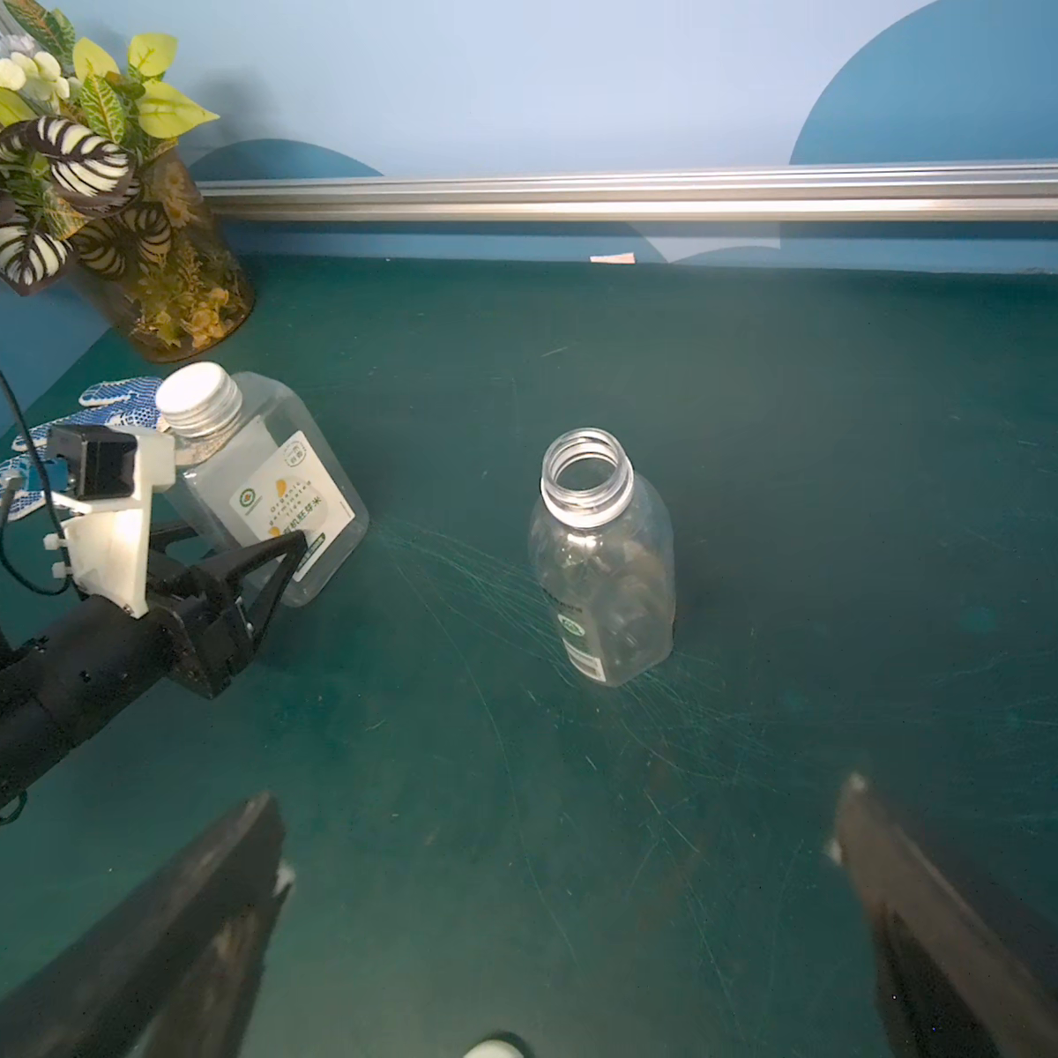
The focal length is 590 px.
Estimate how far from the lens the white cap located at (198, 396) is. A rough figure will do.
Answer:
34 cm
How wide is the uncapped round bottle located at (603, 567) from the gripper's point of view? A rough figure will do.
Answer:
7 cm
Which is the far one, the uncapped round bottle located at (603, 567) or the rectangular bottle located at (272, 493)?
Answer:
the rectangular bottle
